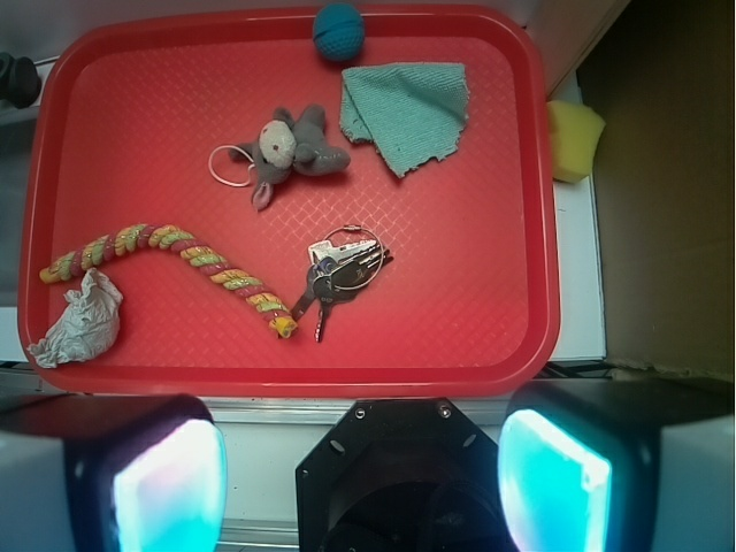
(1) Point to a yellow sponge, then give the depth in centimetres.
Solution: (574, 139), 28 centimeters
(2) If I'm looking through this camera, how far away is the folded light teal cloth? Roughly is fine.
Solution: 29 centimeters
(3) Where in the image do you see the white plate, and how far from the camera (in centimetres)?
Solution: not in the image
(4) Distance of the spot at pixel (695, 367) from the lens? Roughly is fine.
Solution: 20 centimeters
